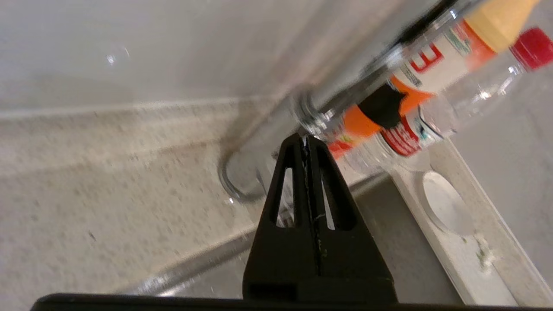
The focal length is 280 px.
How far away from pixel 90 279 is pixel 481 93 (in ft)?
1.113

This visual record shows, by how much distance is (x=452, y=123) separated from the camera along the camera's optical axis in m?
0.264

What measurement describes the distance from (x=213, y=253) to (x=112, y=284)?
0.074 m

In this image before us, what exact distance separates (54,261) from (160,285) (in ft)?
0.220

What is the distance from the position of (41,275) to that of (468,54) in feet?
0.984

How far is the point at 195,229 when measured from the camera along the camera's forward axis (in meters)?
0.229

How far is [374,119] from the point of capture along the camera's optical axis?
0.758 feet

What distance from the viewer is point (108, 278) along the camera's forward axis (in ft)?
0.601

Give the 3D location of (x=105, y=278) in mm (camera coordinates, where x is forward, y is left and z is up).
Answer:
(182, 114, -81)

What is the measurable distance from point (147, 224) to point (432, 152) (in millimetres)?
457

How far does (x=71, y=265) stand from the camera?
0.176m

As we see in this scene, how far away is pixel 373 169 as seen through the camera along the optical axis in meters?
0.342

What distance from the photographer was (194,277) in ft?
0.703

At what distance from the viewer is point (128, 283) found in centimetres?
18.8

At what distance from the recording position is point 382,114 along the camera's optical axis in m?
0.226

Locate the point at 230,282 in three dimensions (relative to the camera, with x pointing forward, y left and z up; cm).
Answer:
(22.9, 3.8, -10.5)

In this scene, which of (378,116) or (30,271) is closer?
(30,271)

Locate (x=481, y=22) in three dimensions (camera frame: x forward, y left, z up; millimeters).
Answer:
(165, -123, 81)

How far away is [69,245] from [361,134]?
23.6cm
